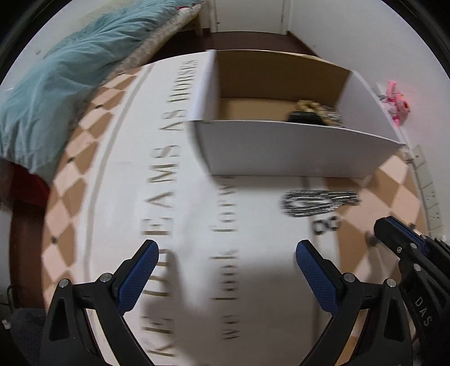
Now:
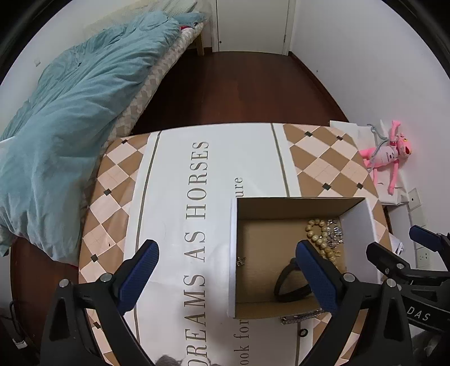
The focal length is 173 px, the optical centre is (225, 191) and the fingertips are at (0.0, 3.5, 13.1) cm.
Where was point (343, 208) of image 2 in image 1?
[335, 88]
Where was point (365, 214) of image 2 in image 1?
[360, 90]
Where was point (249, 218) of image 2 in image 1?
[232, 96]
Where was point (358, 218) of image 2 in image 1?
[354, 96]
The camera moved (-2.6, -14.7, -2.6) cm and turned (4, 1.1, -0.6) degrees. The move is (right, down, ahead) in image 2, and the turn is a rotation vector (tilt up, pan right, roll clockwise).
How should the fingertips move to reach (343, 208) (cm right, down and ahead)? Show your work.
Match in image 1: (335, 88)
Lens distortion: too large to triangulate
Estimated depth ~ 20.2 cm
Right of the camera ~ 16.6 cm
Down from the camera ~ 2.5 cm
Offset = (right, down, depth) - fingertips = (16.6, 2.5, 20.2) - (0.0, 3.5, 13.1) = (16.6, -1.0, 7.1) cm
Is that point where the fingertips would close? no
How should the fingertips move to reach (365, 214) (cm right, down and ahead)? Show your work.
Match in image 1: (360, 90)
Lens distortion: too large to triangulate
Estimated depth ~ 16.9 cm
Right of the camera ~ 18.1 cm
Down from the camera ~ 3.0 cm
Offset = (right, down, depth) - fingertips = (18.1, 3.0, 16.9) - (0.0, 3.5, 13.1) = (18.1, -0.5, 3.8) cm
Is that point where the fingertips would close? no
